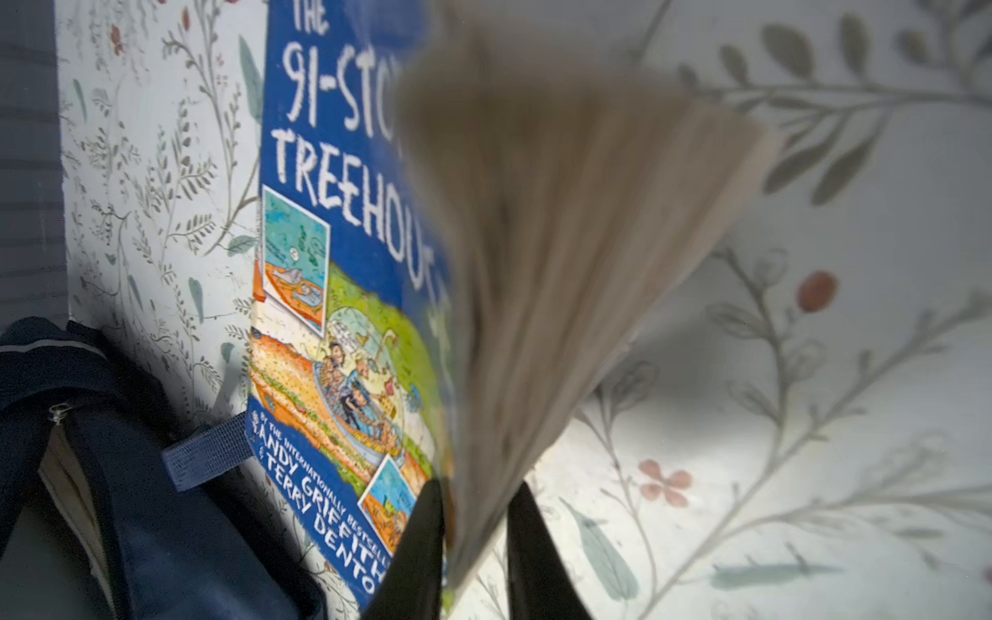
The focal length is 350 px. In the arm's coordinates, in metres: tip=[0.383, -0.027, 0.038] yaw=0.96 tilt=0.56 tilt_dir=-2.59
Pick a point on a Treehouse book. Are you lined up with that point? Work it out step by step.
Treehouse book: pixel (343, 300)
Where the gripper would land: (486, 504)
Gap right in the picture ≈ -0.053 m
Gap up in the picture ≈ 0.046 m
Picture right, in the arm's axes = (cos(yaw), sin(yaw)) = (cos(0.96), sin(0.96)) = (0.574, 0.819)
Picture up, in the arm's axes = (-sin(yaw), cos(yaw)) = (-0.819, 0.574)
Move = gap right × picture right + gap up × picture up = -0.053 × (0.574, 0.819) + 0.046 × (-0.819, 0.574) = (-0.068, -0.017) m
New position = tip + move = (0.383, -0.027) + (-0.068, -0.017) = (0.315, -0.044) m
Length of the move = √((-0.068)² + (-0.017)²) = 0.070 m
Lined up (within 0.02 m)? 0.070 ≥ 0.02, so no
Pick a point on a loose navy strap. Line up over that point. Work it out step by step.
Loose navy strap: pixel (206, 450)
Where the gripper would land: (486, 504)
Gap right in the picture ≈ -0.196 m
Gap up in the picture ≈ -0.059 m, after correcting for the viewing angle (in raw pixels, the point is above the landing spot)
Picture right, in the arm's axes = (cos(yaw), sin(yaw)) = (cos(0.96), sin(0.96)) = (0.574, 0.819)
Picture up, in the arm's axes = (-sin(yaw), cos(yaw)) = (-0.819, 0.574)
Move = gap right × picture right + gap up × picture up = -0.196 × (0.574, 0.819) + (-0.059) × (-0.819, 0.574) = (-0.064, -0.194) m
New position = tip + move = (0.383, -0.027) + (-0.064, -0.194) = (0.319, -0.221) m
Length of the move = √((-0.064)² + (-0.194)²) = 0.204 m
Already lined up (within 0.02 m)? 0.204 ≥ 0.02, so no
